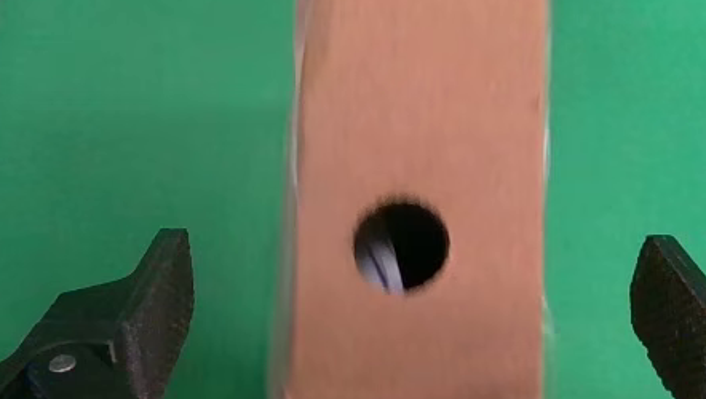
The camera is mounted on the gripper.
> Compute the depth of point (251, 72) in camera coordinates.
37.7 centimeters
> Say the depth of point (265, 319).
36.3 centimeters
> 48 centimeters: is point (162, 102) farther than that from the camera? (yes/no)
No
